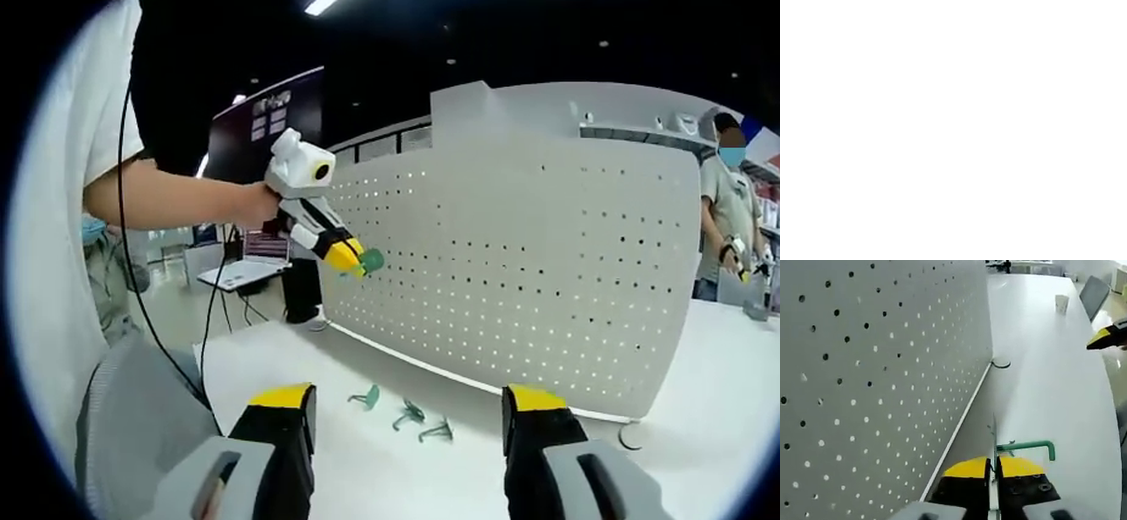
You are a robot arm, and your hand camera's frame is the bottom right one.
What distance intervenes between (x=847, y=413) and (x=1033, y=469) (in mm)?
159

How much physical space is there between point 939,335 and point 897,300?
0.331 ft

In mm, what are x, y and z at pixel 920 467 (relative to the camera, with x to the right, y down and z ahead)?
(-57, 128, 284)

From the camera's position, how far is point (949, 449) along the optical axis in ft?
1.19

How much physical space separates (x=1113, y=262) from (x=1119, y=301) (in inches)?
58.68

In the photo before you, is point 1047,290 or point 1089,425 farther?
point 1047,290

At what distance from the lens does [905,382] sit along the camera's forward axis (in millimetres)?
225

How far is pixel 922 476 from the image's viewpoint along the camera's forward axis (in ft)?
0.94

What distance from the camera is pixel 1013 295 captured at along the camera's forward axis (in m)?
0.98

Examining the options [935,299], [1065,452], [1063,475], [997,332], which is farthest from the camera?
[997,332]

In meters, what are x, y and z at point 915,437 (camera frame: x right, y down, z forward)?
(-0.057, 0.069, 0.262)

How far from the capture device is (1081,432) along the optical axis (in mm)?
308

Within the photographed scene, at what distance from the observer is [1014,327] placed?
0.68m

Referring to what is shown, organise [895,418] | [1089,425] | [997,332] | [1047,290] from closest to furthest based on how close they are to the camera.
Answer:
[895,418], [1089,425], [997,332], [1047,290]

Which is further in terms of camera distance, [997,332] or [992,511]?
[997,332]

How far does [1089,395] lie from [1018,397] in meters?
0.19

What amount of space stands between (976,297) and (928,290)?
0.580 ft

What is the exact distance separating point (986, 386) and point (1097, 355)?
0.39m

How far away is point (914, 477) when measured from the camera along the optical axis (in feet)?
0.88

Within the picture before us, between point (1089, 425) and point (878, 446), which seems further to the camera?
point (1089, 425)

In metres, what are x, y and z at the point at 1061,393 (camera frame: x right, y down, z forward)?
(0.258, 0.012, 0.395)

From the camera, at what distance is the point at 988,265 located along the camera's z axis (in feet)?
5.57

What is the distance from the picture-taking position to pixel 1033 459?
0.995 ft
